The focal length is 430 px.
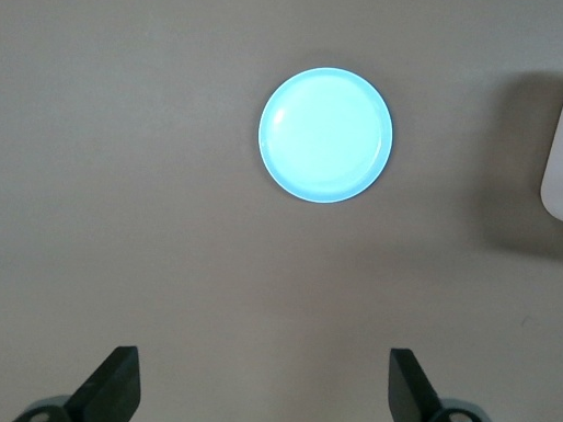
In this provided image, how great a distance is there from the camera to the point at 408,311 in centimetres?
64.4

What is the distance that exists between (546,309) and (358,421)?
1.114 ft

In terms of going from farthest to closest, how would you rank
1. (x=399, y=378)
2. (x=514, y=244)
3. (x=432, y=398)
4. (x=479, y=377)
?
(x=479, y=377) > (x=514, y=244) > (x=399, y=378) > (x=432, y=398)

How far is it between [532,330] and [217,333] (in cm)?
48.7

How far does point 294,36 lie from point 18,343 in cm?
65.5

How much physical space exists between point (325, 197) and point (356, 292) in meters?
0.15

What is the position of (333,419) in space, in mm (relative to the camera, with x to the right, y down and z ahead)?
(85, 339, 685)

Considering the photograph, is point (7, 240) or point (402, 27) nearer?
point (402, 27)

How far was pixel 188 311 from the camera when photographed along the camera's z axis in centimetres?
67.1

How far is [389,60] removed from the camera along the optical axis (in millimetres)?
585

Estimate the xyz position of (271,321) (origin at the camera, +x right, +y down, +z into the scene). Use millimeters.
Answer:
(-16, 173, 664)

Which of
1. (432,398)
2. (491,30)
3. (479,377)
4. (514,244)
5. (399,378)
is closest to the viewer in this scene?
(432,398)

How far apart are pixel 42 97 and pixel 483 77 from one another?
0.64 metres

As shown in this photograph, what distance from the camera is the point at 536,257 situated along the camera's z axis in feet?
2.02

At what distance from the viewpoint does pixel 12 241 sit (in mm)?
672

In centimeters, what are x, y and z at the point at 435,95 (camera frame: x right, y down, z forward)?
(21.6, -16.1, 58.8)

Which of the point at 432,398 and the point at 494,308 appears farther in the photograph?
the point at 494,308

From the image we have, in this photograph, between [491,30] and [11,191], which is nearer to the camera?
[491,30]

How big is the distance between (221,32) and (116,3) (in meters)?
0.15

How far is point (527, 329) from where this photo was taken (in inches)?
25.01

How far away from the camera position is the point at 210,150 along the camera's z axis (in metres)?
0.62

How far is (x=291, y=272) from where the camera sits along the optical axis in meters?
0.65

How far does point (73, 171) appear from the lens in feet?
2.12
